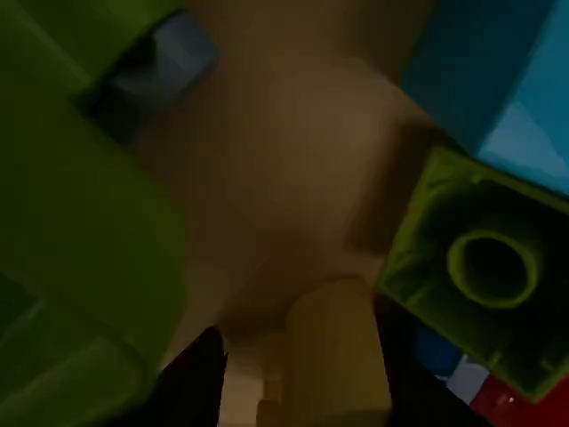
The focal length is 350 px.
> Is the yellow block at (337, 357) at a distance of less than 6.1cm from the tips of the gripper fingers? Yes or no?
yes
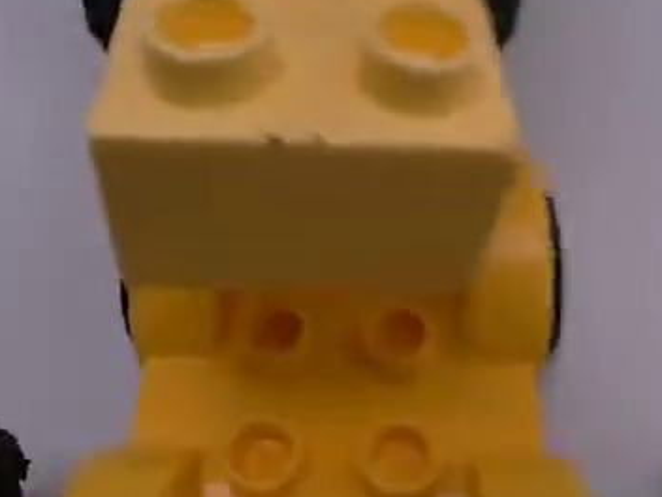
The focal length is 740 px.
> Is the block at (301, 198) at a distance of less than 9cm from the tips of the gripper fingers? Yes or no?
yes
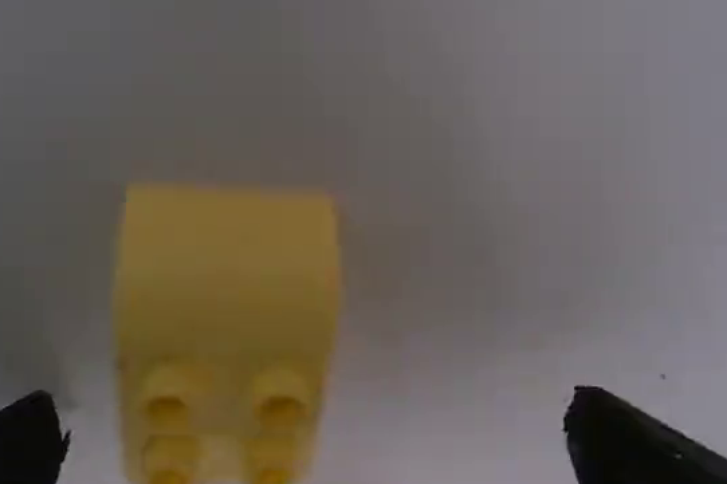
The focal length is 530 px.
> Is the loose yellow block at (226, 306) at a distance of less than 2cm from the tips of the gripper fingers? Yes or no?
no
